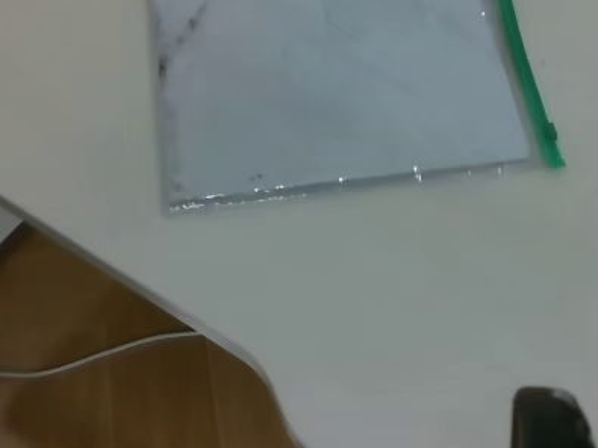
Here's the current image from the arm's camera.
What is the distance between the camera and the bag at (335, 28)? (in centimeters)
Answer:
about 59.3 centimeters
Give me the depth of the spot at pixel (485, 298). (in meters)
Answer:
about 0.501 meters
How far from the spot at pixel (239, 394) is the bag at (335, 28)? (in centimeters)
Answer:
about 84.3 centimeters
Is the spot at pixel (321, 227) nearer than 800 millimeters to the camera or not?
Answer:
yes
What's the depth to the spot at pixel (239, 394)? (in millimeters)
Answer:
about 1342 millimeters
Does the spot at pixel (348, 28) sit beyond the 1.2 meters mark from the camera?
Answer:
no
